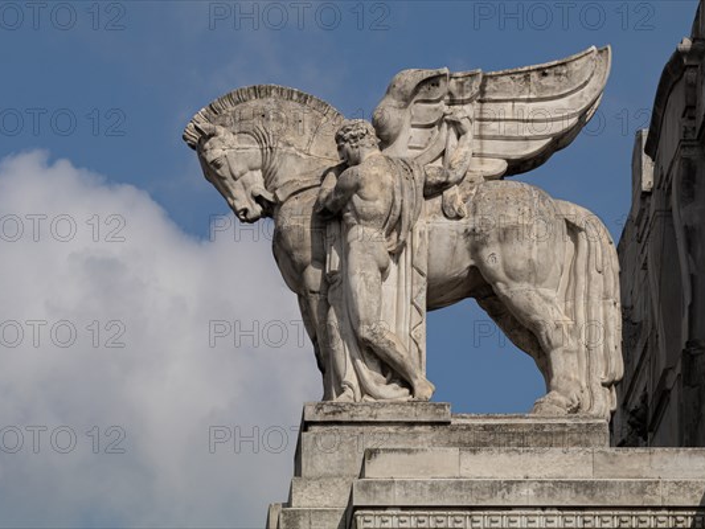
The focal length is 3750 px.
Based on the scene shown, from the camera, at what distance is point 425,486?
38659 millimetres

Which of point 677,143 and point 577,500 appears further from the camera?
point 677,143

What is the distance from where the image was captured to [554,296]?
138ft

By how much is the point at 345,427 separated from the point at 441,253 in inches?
100

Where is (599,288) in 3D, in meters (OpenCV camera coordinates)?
(2.78, 0.28, 42.20)

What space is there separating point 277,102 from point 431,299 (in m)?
3.04

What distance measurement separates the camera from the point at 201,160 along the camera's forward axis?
4334cm

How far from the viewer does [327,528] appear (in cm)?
3972

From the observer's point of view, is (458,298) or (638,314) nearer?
(458,298)

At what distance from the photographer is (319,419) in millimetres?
40749

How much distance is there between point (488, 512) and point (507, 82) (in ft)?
21.6

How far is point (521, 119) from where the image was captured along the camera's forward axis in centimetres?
4307

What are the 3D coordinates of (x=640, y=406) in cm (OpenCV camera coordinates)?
(386, 191, 5030)

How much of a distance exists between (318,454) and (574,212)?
4386mm

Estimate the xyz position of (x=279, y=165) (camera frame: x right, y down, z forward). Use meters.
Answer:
(-0.83, -1.13, 42.93)

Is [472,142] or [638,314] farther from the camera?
[638,314]

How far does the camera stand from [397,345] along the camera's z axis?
4138 cm

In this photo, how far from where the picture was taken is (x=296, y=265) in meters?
42.2

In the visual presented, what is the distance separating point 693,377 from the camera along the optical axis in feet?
153

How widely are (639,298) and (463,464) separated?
12367 mm

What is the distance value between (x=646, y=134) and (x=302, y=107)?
9.24m
